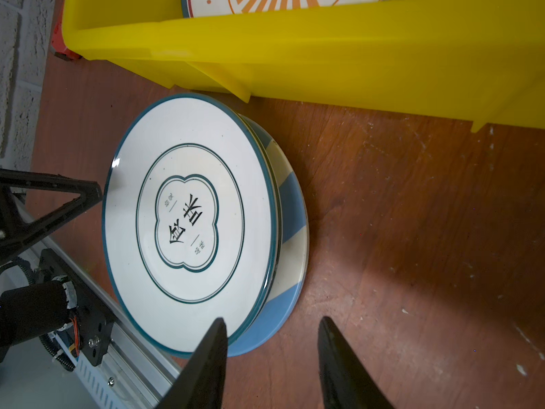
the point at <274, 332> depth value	7 inches.
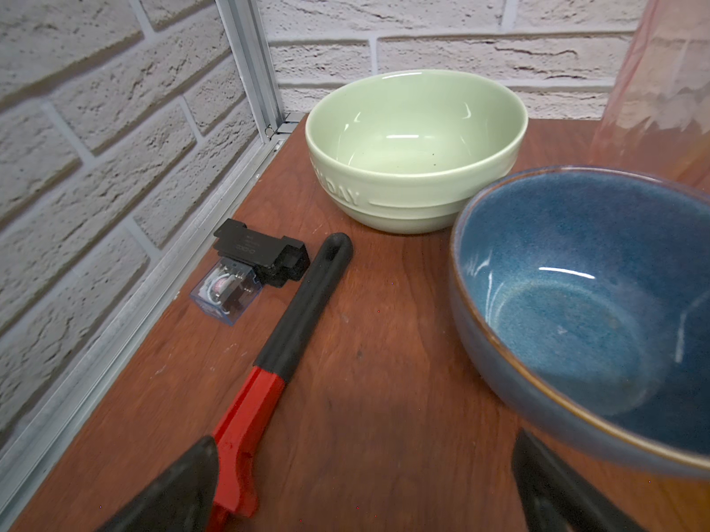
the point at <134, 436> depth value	7 inches.
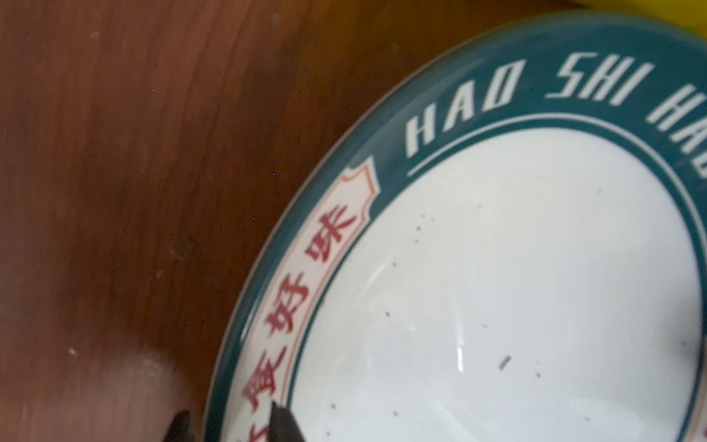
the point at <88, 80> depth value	4 inches.
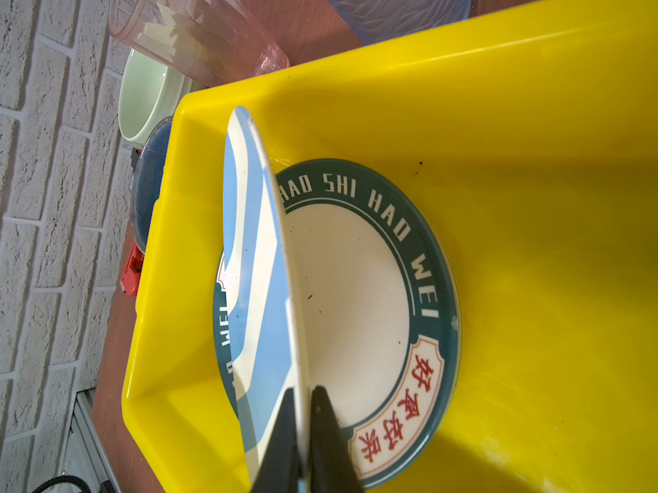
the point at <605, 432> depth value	6 inches.
